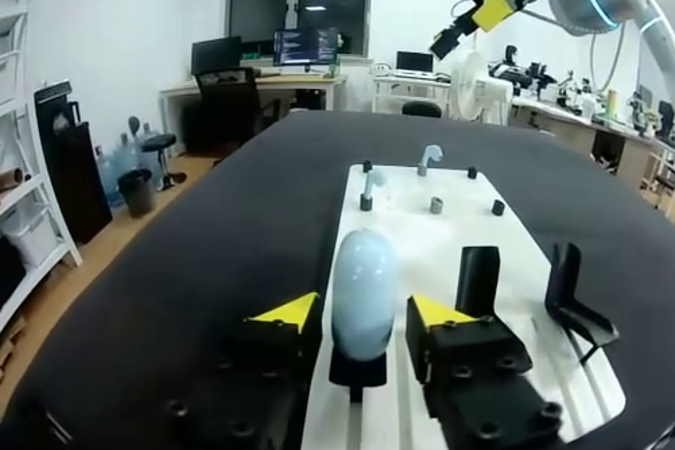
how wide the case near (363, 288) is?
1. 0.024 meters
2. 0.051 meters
1
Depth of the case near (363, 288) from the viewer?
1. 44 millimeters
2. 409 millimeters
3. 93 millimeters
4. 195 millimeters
3
